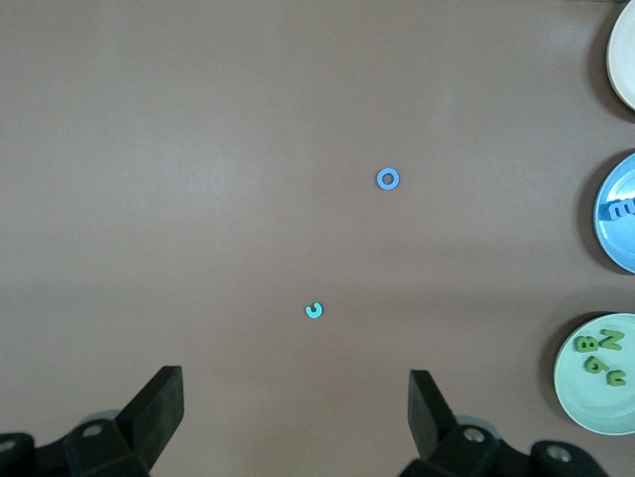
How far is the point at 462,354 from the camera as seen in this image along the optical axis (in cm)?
61.8

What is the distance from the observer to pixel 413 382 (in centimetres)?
14.3

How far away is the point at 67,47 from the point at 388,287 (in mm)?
618

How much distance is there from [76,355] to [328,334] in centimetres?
41.9

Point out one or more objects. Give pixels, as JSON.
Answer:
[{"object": "blue ring letter", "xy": [389, 180]}]

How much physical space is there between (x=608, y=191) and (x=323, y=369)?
0.520m

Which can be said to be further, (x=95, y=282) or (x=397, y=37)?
(x=95, y=282)

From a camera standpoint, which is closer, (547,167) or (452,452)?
(452,452)

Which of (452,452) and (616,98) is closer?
(452,452)

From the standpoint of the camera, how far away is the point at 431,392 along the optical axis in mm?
130

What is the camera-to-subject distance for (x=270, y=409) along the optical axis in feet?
2.079

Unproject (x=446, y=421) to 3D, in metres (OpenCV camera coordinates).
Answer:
(0.038, 0.054, 0.115)

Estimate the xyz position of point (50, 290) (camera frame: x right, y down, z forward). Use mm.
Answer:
(-441, 78, 621)

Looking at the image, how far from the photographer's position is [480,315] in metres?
0.612

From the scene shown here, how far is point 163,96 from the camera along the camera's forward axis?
0.588 meters

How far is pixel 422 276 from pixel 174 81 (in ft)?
1.602

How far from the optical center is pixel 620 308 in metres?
0.607

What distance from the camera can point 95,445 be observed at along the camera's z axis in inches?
3.86
